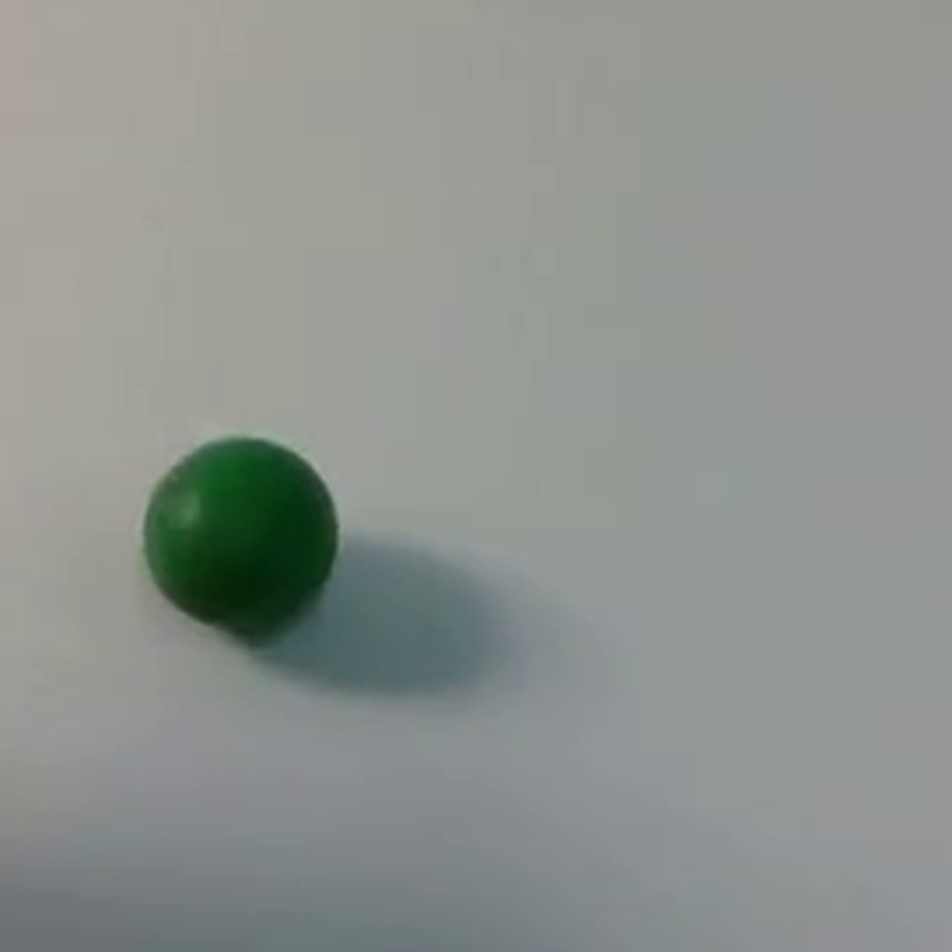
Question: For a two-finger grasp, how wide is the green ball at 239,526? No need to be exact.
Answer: About 4 centimeters

